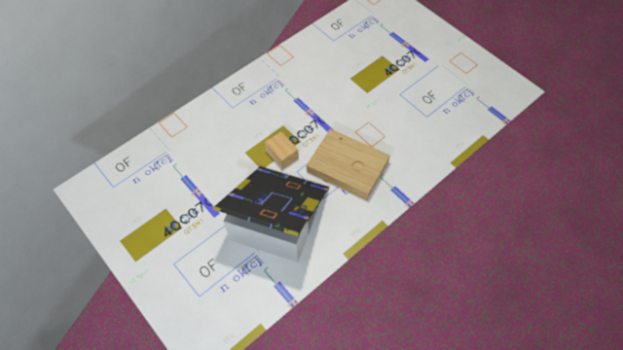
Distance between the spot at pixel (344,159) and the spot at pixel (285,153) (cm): 7.8
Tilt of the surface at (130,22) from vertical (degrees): 0
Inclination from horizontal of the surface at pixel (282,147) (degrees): 0
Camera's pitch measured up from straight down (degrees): 30
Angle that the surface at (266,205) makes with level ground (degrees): 39
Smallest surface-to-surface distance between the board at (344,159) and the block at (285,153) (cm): 1.9
